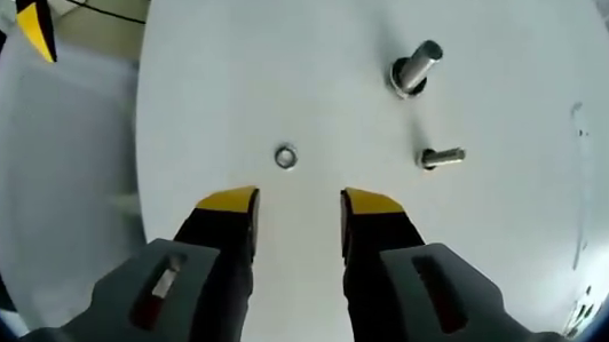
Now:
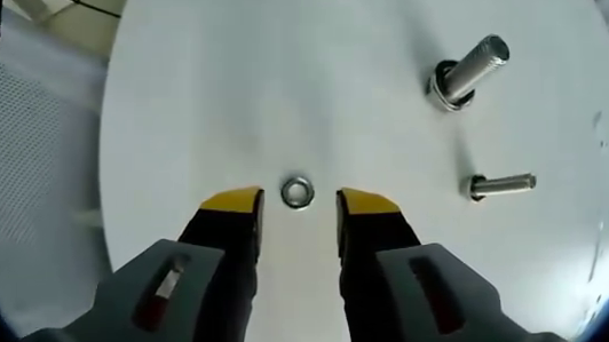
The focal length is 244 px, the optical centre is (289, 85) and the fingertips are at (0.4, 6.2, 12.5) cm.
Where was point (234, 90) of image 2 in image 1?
[239, 87]
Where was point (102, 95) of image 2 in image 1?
[135, 95]
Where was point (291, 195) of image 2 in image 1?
[282, 158]
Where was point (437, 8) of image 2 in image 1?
[405, 11]
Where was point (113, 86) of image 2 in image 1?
[145, 89]
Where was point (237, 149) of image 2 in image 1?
[242, 137]
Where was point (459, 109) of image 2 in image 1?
[414, 96]
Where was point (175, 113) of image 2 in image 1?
[197, 106]
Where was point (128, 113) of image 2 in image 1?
[159, 108]
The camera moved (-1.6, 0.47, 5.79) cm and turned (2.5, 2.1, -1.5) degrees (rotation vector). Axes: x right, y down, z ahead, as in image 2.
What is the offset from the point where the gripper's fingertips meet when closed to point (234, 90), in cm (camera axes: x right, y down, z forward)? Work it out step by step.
In image 1: (239, 87)
Lens distortion: small
Without the rotation = (239, 87) rotated by (-2.5, -2.1, 1.5) degrees = (229, 96)
Disparity in y = 96 - 90 = 6 px, too small to triangulate
Estimated depth: about 16.1 cm
Right of the camera: about -3.8 cm
Down from the camera: about 0.4 cm
Offset = (right, down, depth) - fingertips = (-3.8, 0.4, 16.1) - (0.4, 6.2, 12.5) = (-4.2, -5.8, 3.6) cm
Would closing now pinch that exact spot? no
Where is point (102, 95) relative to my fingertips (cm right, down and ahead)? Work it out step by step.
In image 1: (135, 95)
Lens distortion: too large to triangulate
Estimated depth: about 17.3 cm
Right of the camera: about -17.0 cm
Down from the camera: about 0.9 cm
Offset = (right, down, depth) - fingertips = (-17.0, 0.9, 17.3) - (0.4, 6.2, 12.5) = (-17.4, -5.3, 4.8) cm
Would closing now pinch that exact spot? no
